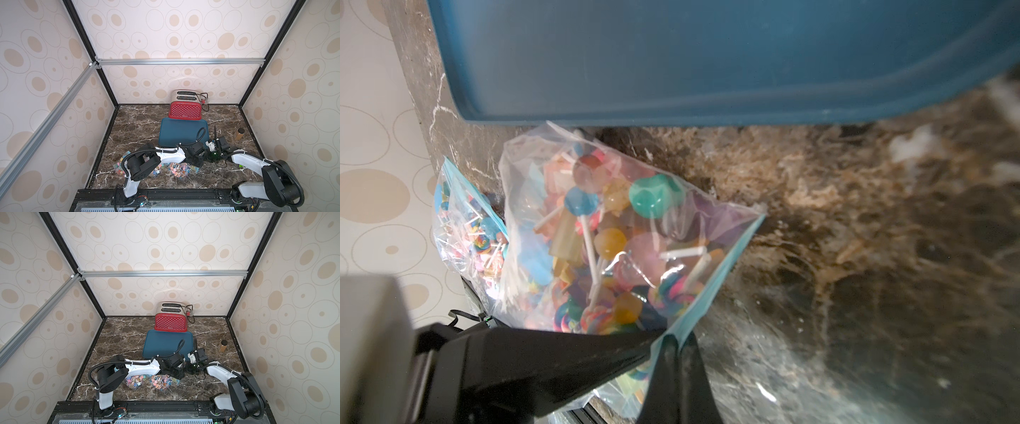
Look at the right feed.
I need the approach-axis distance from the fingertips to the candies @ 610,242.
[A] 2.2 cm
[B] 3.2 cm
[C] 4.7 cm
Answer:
B
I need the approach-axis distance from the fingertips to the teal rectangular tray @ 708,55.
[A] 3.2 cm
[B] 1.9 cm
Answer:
A
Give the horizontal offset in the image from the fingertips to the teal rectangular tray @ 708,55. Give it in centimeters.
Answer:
Right: 0.9 cm
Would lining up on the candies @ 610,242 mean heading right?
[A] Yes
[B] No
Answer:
B
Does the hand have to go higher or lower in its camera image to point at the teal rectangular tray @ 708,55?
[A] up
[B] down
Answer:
A
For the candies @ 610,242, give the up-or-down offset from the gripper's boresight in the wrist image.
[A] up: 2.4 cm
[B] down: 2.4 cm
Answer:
A
